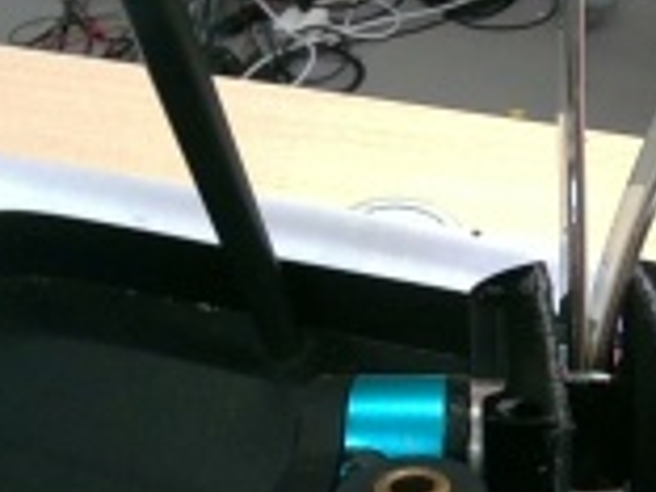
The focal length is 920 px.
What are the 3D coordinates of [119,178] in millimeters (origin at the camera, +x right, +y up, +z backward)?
(-71, 23, -341)

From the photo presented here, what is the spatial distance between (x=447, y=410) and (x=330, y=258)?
219mm

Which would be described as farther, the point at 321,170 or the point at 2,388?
the point at 321,170

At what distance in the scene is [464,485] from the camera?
69mm

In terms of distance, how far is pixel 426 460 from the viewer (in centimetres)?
7.3

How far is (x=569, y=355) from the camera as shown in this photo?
0.113 meters

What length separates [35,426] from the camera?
272 millimetres

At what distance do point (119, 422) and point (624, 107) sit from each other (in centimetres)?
123.6

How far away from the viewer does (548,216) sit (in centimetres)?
32.1

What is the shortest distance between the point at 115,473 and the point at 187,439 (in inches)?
0.80

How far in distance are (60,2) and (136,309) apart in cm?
145.6

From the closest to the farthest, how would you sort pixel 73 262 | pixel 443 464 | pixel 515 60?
pixel 443 464 < pixel 73 262 < pixel 515 60

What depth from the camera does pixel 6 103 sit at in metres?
0.400

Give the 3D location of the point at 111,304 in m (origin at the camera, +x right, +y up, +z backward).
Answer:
(-0.065, -0.019, -0.295)

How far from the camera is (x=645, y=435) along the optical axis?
9.0 cm

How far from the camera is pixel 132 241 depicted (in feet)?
0.931

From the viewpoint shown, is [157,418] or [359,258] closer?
[157,418]

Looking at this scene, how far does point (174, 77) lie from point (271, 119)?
0.627 ft

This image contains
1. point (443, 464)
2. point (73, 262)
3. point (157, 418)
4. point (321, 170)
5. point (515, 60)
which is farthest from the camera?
point (515, 60)

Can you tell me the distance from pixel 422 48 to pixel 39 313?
4.078ft

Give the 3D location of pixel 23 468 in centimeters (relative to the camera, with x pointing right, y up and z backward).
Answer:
(-8.1, -6.1, -26.3)

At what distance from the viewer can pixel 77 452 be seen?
0.264m
